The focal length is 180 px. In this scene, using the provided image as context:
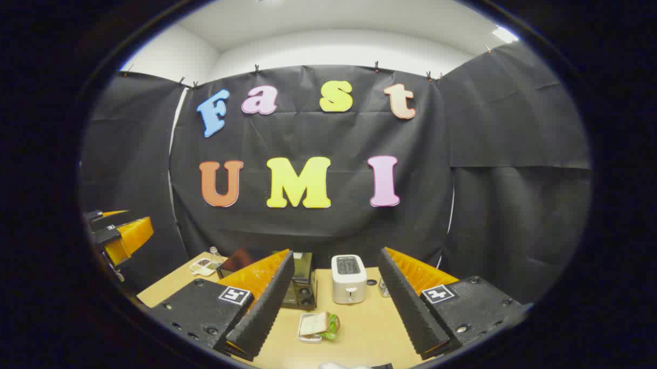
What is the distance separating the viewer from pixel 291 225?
2.892ft

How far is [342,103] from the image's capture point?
2.994 feet

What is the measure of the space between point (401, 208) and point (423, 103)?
78.3 centimetres

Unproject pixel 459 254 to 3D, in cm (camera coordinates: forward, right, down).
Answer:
(70.7, 75.8, 45.9)

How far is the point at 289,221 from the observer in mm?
884

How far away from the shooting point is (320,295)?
55.5 cm

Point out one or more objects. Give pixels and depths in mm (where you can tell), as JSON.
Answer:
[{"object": "white toaster", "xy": [349, 279], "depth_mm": 491}, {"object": "small food tray", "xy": [201, 266], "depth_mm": 632}, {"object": "small jar", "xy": [383, 288]}, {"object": "small white tray", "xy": [309, 339]}, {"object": "oven", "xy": [302, 288], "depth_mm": 440}]

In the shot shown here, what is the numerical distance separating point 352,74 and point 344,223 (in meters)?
1.045

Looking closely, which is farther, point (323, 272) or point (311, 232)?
point (311, 232)

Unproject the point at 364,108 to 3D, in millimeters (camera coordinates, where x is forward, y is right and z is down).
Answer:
(912, 208, -508)

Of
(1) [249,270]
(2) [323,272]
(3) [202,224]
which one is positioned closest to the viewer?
(1) [249,270]

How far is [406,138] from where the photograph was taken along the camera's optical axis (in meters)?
0.882

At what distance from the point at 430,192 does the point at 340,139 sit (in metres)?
0.616

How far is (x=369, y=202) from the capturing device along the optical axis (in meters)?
0.879

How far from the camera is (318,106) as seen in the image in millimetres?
911

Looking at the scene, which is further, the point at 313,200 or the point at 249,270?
the point at 313,200

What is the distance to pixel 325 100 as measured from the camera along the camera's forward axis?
0.911m

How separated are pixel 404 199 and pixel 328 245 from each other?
496 millimetres
